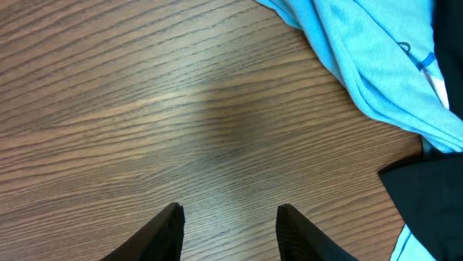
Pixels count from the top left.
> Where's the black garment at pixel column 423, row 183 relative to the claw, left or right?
right
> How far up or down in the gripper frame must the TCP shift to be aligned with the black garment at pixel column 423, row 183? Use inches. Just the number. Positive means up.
-3.3
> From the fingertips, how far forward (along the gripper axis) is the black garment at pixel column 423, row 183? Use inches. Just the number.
5.1
